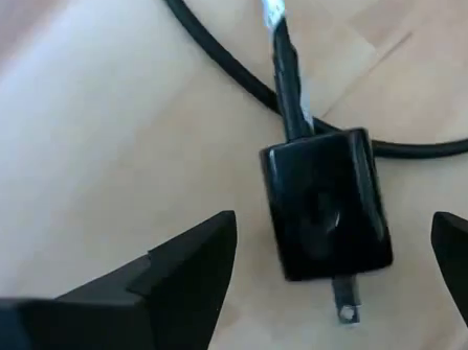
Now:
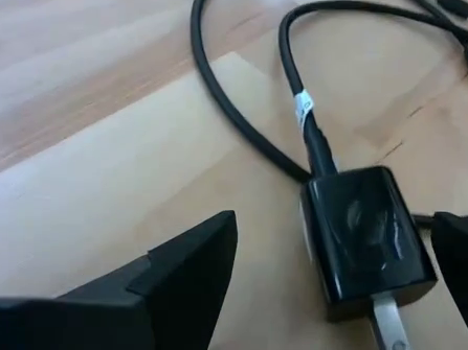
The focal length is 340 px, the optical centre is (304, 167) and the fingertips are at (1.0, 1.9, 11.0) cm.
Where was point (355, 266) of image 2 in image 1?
[308, 254]
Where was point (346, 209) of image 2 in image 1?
[304, 188]
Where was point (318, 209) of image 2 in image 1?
[276, 187]
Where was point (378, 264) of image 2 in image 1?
[330, 252]
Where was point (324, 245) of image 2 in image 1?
[280, 227]
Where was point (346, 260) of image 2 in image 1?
[300, 243]
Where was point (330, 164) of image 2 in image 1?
[297, 113]
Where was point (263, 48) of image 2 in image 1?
out of view
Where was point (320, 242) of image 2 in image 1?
[277, 223]
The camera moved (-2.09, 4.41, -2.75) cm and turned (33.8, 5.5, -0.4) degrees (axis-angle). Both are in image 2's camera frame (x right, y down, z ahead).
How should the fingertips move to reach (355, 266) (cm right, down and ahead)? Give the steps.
In image 1: (308, 254)
Lens distortion: small
Without the rotation = (308, 254) rotated by (-33.8, -5.5, 0.4) degrees = (267, 548)
Shift in y = 548 − 266 = 282 px
Pixels from centre = 548 − 167 = 381 px
Depth = (focal length × move down − pixels from centre × move ahead) / shift = (340 × 4.41 − 381 × (-2.75)) / 282 = (1499.4 − (-1047.75)) / 282 = 2547.15 / 282 = 9.0 cm
Right of the camera = (x − centre x) × depth / focal length = (355 − 304) × 9.0 / 340 = 1.4 cm
Down from the camera = (y − centre y) × depth / focal length = (266 − 167) × 9.0 / 340 = 2.6 cm
From the fingertips = (right, down, depth) − fingertips = (1.4, 2.6, 9.0) − (1.0, 1.9, 11.0) = (0.4, 0.7, -2.0) cm
Between the fingers? yes
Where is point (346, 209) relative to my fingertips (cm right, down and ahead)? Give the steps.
In image 1: (304, 188)
Lens distortion: small
Without the rotation = (304, 188) rotated by (-33.8, -5.5, 0.4) degrees = (265, 427)
Shift in y = 427 − 209 = 218 px
Pixels from centre = 427 − 167 = 260 px
Depth = (focal length × move down − pixels from centre × move ahead) / shift = (340 × 4.41 − 260 × (-2.75)) / 218 = (1499.4 − (-715)) / 218 = 2214.4 / 218 = 10.2 cm
Right of the camera = (x − centre x) × depth / focal length = (346 − 304) × 10.2 / 340 = 1.3 cm
Down from the camera = (y − centre y) × depth / focal length = (209 − 167) × 10.2 / 340 = 1.3 cm
From the fingertips = (right, down, depth) − fingertips = (1.3, 1.3, 10.2) − (1.0, 1.9, 11.0) = (0.3, -0.6, -0.8) cm
Between the fingers? yes
